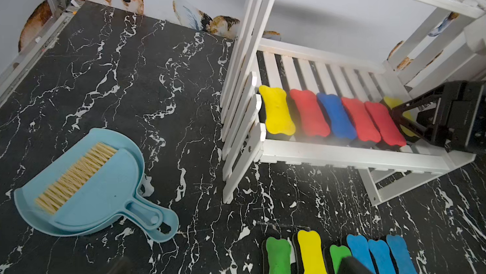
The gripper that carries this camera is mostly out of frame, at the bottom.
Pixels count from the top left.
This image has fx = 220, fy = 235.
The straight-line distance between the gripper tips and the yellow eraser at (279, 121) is 179 millimeters.
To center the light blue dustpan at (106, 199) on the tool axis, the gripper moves 169 millimeters to the left and 102 millimeters down.
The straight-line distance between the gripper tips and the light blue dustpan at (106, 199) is 256 millimeters.
